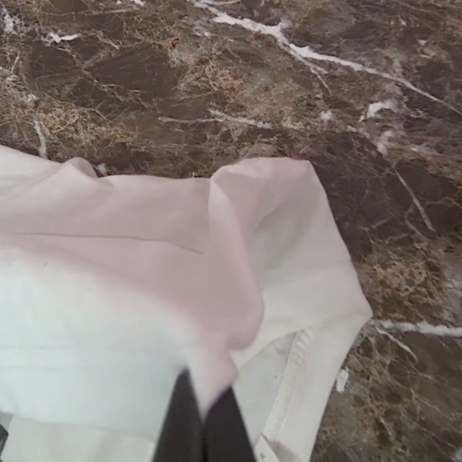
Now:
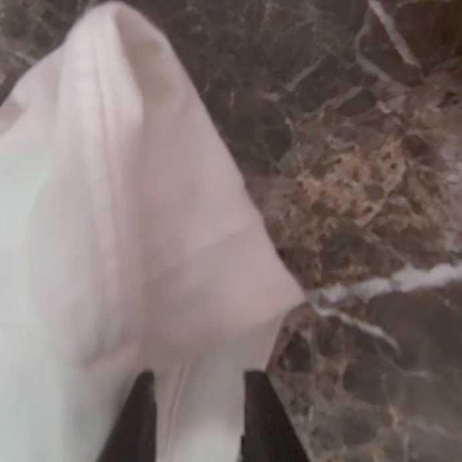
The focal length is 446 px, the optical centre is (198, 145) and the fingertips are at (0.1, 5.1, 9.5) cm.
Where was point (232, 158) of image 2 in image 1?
[345, 245]
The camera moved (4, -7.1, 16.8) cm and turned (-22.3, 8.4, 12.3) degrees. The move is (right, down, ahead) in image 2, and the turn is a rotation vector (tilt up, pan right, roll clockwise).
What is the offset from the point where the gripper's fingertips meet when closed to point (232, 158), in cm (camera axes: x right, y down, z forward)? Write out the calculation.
Same point in image 1: (345, 245)
Lens distortion: small, but non-square pixels can throw off triangulation
Depth ≈ 12.6 cm
Right of the camera = (x - centre x) × depth / focal length = (232 - 198) × 12.6 / 446 = 1.0 cm
Down from the camera = (y - centre y) × depth / focal length = (158 - 145) × 12.6 / 446 = 0.4 cm
From the fingertips = (right, down, depth) - fingertips = (1.0, 0.4, 12.6) - (0.1, 5.1, 9.5) = (0.9, -4.7, 3.1) cm
Between the fingers? no
